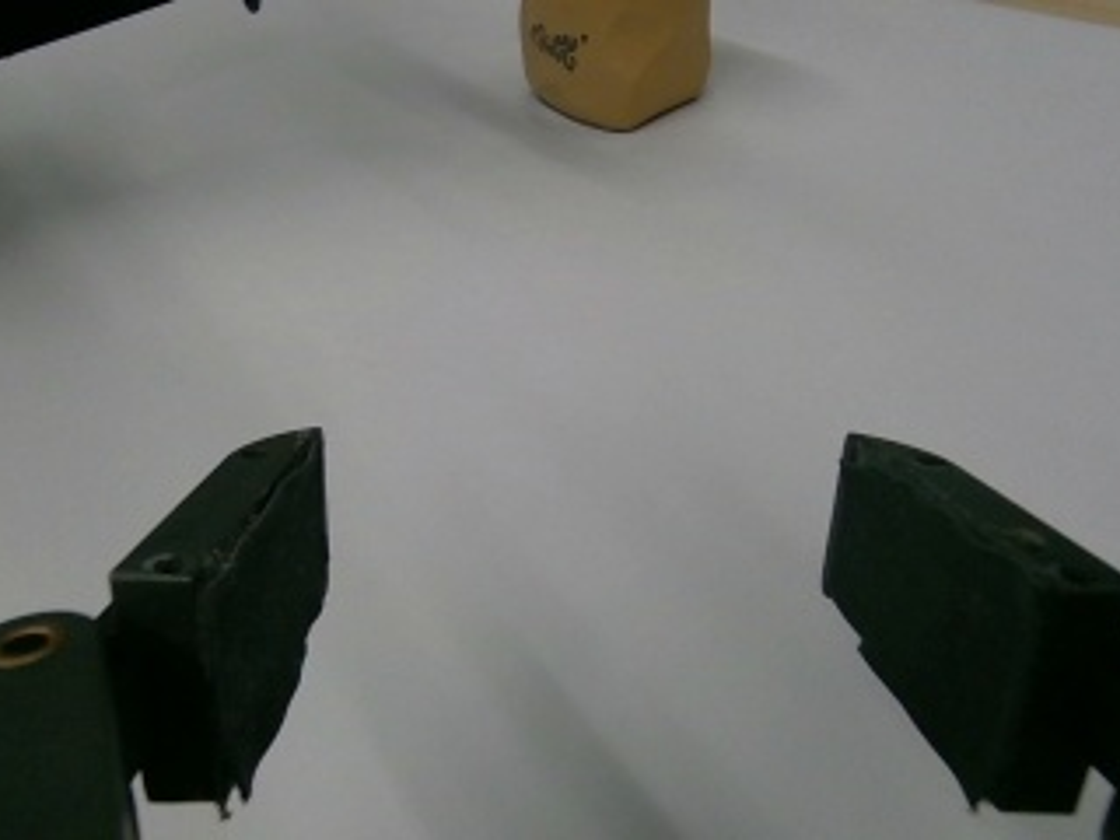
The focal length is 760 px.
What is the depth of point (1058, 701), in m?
0.07
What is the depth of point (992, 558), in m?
0.07
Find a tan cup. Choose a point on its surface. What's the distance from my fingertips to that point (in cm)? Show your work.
Where the fingertips would meet: pixel (563, 464), depth ≈ 11.2 cm
Tan cup: pixel (614, 61), depth ≈ 30.0 cm
Ahead = object depth − fingertip depth = 30.0 − 11.2 = 18.8 cm
Right of the fingertips ≈ 3.5 cm
Down from the fingertips ≈ -14.8 cm
Straight-line distance = √(ahead² + right² + down²) = √(18.8² + 3.5² + (-14.8)²) = 24.2 cm
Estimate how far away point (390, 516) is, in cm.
20.4
